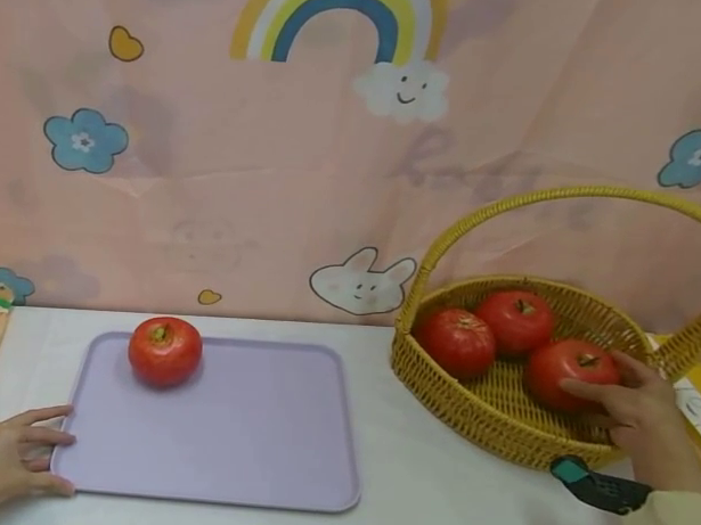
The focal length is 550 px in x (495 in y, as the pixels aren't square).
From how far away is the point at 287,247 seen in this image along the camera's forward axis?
25.73 inches

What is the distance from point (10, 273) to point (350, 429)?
0.465 metres

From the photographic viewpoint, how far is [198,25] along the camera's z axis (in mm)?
470

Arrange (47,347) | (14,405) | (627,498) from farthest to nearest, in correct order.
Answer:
(47,347)
(14,405)
(627,498)

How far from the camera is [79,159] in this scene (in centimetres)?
52.7

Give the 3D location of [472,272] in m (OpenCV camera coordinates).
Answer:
(0.139, 0.014, 0.739)

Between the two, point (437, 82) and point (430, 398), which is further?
point (430, 398)

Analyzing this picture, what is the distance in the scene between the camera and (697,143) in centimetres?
66.1

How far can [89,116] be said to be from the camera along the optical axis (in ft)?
1.639

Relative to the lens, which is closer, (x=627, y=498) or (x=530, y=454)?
(x=627, y=498)

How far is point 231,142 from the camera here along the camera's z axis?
1.797 feet

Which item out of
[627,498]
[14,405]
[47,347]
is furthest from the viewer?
[47,347]

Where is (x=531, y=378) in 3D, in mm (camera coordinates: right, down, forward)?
(186, 140, 675)

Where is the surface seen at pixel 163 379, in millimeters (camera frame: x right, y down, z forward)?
(-200, 142, 570)

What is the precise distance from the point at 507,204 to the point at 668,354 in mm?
267

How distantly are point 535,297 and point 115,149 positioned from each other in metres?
0.506

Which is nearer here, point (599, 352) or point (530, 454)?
point (530, 454)

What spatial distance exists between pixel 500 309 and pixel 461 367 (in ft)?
0.321

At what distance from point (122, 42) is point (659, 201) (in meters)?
0.463

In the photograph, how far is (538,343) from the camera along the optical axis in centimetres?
70.0

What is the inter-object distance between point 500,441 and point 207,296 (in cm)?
36.5

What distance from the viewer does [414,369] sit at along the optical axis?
644mm

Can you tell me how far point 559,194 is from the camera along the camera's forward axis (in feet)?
1.703
